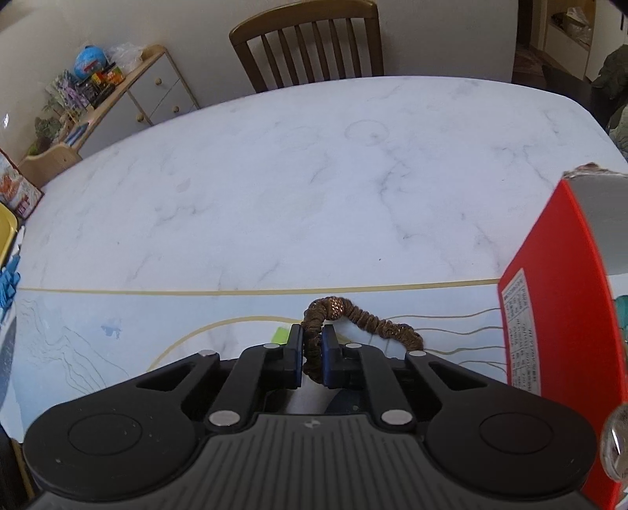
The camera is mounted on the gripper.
**Question:** Tell me how far into the scene point (115, 283) sits, measured from the camera. Reply in plain English.
**Answer:** In this image, the depth of point (115, 283) is roughly 26.8 cm.

**Question:** Tell me how far into the scene point (123, 175) sits, measured from the camera. Reply in plain English.
**Answer:** In this image, the depth of point (123, 175) is roughly 37.5 cm.

**Question:** Tell me how far into the scene point (199, 102) sits, measured from the camera. Reply in plain English.
**Answer:** In this image, the depth of point (199, 102) is roughly 102.7 cm.

**Question:** Tell me how far into the scene point (225, 239) sits, measured from the camera. Reply in plain English.
**Answer:** In this image, the depth of point (225, 239) is roughly 25.4 cm.

